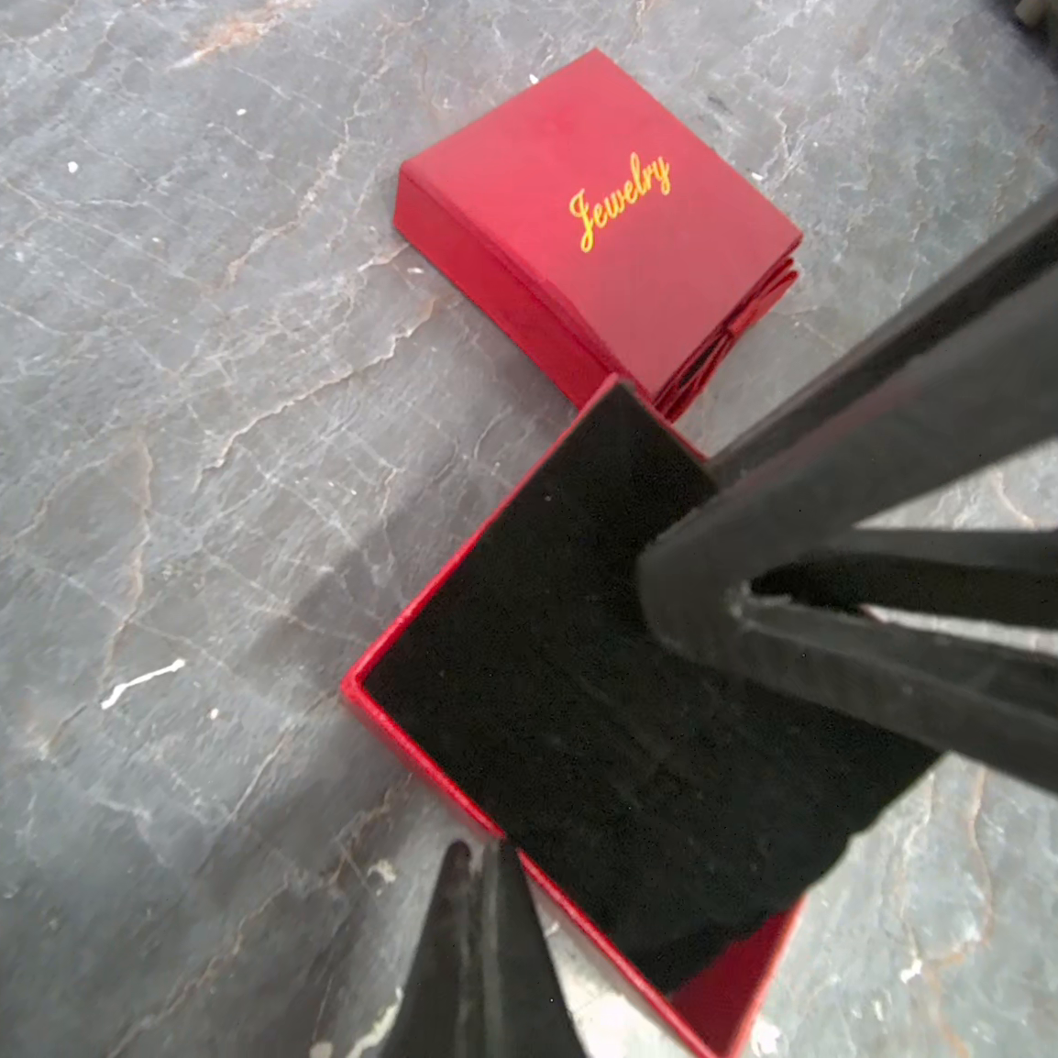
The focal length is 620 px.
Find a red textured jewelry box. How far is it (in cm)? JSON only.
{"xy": [589, 223], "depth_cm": 16.1}
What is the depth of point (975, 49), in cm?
28.7
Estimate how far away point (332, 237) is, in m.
0.17
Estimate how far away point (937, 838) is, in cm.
14.9
